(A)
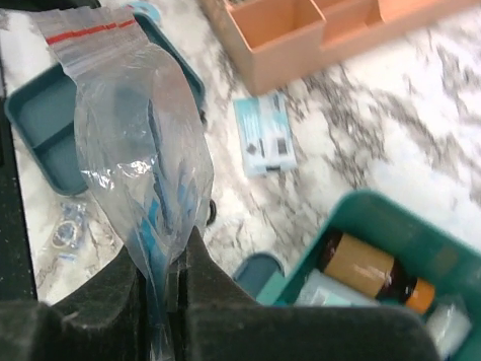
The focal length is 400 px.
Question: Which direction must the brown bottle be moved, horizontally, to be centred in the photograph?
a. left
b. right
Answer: a. left

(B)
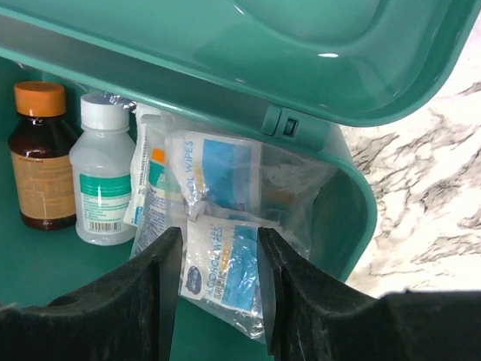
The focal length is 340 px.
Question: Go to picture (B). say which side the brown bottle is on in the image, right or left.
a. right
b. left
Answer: b. left

